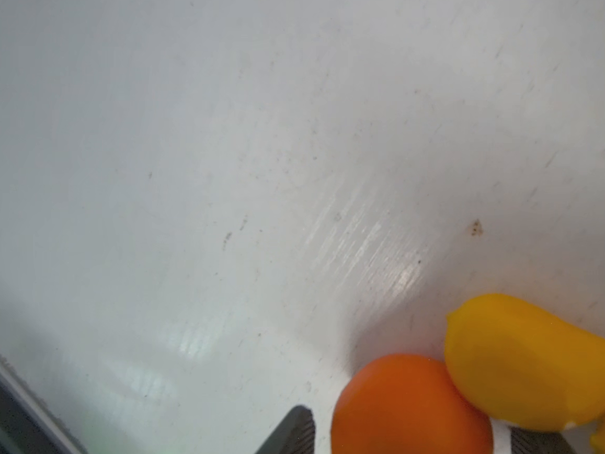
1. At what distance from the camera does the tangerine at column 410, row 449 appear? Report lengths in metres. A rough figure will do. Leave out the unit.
0.08
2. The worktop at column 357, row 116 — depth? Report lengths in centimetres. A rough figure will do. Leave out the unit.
9
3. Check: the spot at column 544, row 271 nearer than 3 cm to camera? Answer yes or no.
no
